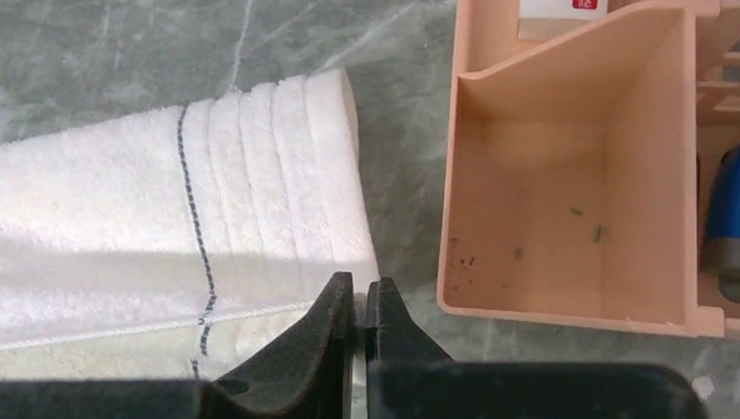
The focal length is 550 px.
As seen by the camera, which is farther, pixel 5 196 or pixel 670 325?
pixel 5 196

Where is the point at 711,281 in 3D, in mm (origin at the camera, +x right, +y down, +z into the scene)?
(128, 27, 197)

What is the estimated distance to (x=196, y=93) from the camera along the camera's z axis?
260mm

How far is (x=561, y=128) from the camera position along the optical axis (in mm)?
221

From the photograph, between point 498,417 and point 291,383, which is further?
point 291,383

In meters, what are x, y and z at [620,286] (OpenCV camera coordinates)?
(0.085, 0.026, 0.181)

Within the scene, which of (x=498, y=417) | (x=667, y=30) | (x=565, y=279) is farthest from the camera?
(x=565, y=279)

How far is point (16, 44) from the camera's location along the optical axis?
0.285 metres

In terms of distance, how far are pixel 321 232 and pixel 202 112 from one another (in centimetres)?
7.3

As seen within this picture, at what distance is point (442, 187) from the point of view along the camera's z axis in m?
0.229

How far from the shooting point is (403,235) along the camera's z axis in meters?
0.228

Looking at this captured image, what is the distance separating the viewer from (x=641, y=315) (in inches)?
6.00

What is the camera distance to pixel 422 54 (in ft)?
0.795

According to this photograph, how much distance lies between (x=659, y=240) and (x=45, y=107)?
0.279 m

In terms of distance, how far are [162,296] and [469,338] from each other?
129mm

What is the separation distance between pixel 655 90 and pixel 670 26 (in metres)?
0.018

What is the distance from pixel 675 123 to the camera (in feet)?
0.447

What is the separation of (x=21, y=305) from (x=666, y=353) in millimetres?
268

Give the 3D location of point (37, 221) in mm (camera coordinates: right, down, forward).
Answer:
(-146, 5, 242)

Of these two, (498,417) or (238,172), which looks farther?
(238,172)

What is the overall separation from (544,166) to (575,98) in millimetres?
34

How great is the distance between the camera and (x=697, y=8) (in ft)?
0.443

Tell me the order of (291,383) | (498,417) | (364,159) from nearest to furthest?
(498,417) → (291,383) → (364,159)
